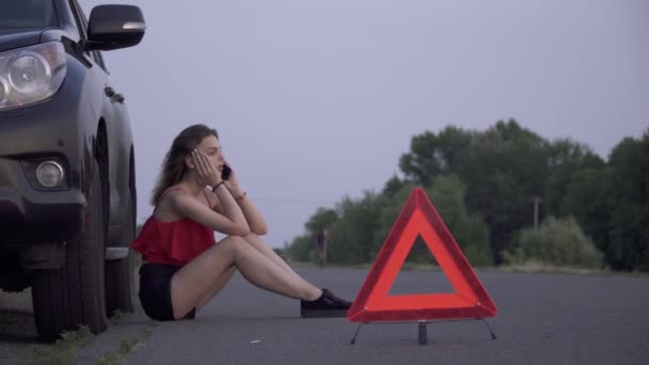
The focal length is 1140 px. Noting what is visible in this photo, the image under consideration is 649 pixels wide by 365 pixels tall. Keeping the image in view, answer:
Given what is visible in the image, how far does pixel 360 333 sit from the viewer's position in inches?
250

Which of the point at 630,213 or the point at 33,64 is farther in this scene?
the point at 630,213

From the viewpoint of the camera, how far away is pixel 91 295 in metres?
5.80

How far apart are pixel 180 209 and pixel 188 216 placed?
68mm

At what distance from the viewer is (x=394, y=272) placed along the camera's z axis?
19.3 ft

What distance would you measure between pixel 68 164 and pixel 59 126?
184 millimetres

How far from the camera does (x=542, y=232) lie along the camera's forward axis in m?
66.6

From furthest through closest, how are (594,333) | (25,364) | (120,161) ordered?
(120,161), (594,333), (25,364)

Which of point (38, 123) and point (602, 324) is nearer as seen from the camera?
point (38, 123)

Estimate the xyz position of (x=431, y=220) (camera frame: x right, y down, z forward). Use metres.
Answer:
(0.56, 0.20, 5.88)

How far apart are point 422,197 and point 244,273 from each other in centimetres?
185

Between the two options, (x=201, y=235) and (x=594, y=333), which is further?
(x=201, y=235)

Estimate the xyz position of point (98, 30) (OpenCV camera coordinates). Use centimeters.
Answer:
(-123, -83, 620)

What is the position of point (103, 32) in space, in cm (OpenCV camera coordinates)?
(-121, -82, 621)

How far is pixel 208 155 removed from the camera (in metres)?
7.49

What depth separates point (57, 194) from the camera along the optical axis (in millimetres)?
5215

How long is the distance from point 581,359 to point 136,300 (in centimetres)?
523

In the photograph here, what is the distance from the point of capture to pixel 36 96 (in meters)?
5.29

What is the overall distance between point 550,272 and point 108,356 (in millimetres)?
19353

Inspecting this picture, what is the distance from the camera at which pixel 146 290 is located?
725 centimetres

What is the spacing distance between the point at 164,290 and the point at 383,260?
1.88m

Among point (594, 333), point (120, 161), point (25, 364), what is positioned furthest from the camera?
point (120, 161)

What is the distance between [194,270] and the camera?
7.24 metres
